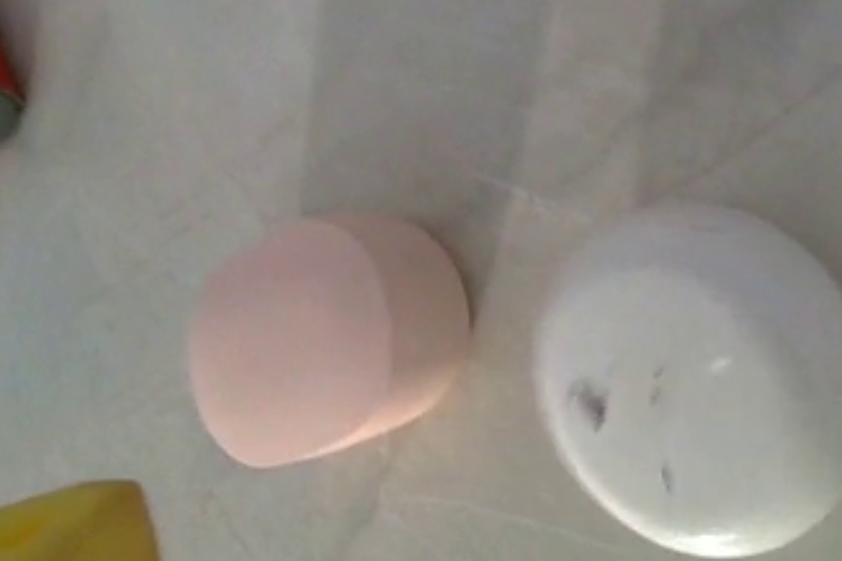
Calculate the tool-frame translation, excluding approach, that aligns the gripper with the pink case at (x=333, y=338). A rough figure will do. left by 3 cm / down by 3 cm
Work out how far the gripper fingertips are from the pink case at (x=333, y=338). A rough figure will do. 9 cm
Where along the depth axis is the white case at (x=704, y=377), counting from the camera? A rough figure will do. 13 cm
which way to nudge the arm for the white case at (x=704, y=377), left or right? right
